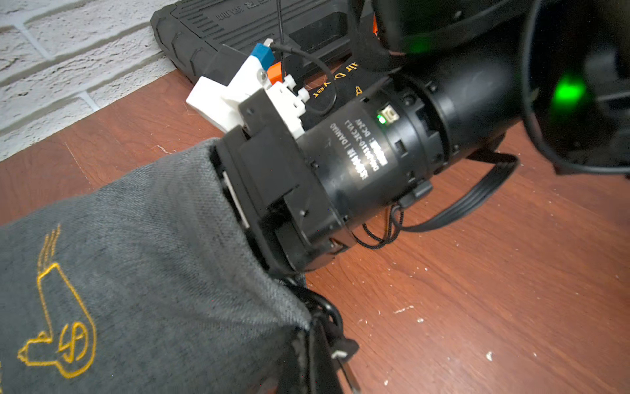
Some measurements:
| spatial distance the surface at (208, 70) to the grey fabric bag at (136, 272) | 25.6 cm |
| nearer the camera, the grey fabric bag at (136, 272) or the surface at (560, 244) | the grey fabric bag at (136, 272) |
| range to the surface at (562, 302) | 20.3 cm |
